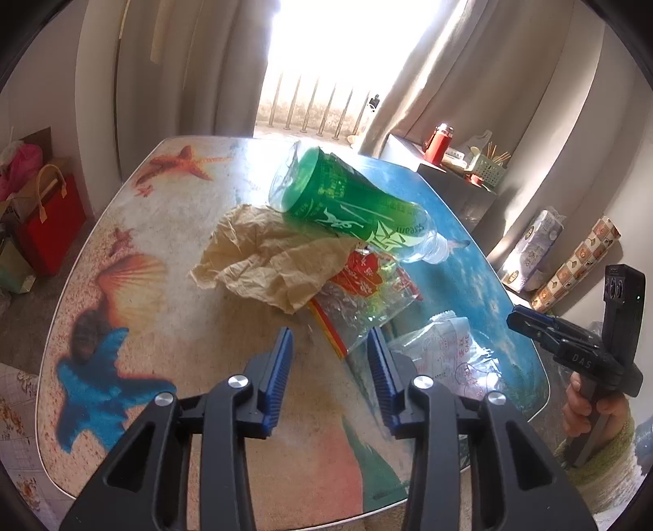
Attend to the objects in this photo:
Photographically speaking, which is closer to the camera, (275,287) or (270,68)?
(275,287)

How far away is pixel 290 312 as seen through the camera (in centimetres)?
17.6

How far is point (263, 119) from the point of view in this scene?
180.3cm

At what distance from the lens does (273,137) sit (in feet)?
5.50

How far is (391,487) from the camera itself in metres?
0.13

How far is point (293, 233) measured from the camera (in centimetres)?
20.6

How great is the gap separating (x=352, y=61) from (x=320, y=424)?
2244mm

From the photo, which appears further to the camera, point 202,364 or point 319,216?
point 319,216

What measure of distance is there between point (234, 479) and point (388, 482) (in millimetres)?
159

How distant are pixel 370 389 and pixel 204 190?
30.6 centimetres

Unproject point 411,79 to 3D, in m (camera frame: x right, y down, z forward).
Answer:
(0.402, -0.940, 0.878)

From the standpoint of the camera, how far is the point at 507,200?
3.621 ft

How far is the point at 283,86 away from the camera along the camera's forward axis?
1.60 m

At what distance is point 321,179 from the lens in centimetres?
19.9

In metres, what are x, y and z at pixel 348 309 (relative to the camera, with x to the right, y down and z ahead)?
(0.018, 0.029, 0.217)

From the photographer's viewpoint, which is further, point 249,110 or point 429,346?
point 249,110

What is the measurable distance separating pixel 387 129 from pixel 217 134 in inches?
32.24
